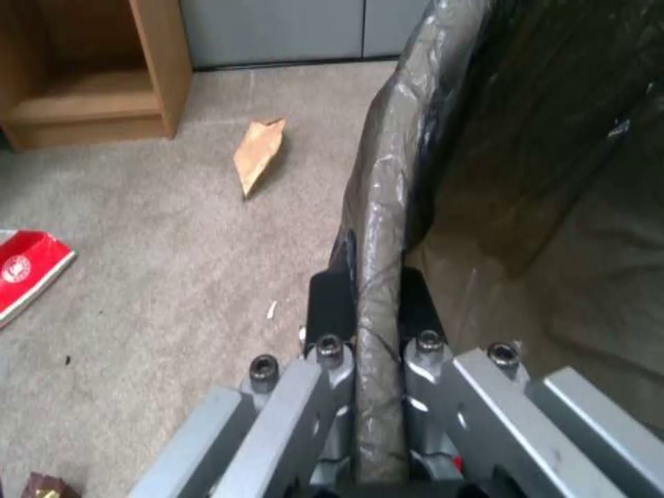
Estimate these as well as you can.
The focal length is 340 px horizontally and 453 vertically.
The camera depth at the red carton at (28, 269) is 24.8 in.
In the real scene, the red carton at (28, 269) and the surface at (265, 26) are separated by 32.0 in, point to point.
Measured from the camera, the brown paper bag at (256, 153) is 31.2 in away.
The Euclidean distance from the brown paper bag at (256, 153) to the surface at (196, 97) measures 15.2 in.
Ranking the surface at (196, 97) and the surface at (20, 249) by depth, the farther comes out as the surface at (196, 97).
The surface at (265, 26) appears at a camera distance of 42.6 in.
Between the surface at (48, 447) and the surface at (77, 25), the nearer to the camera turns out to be the surface at (48, 447).
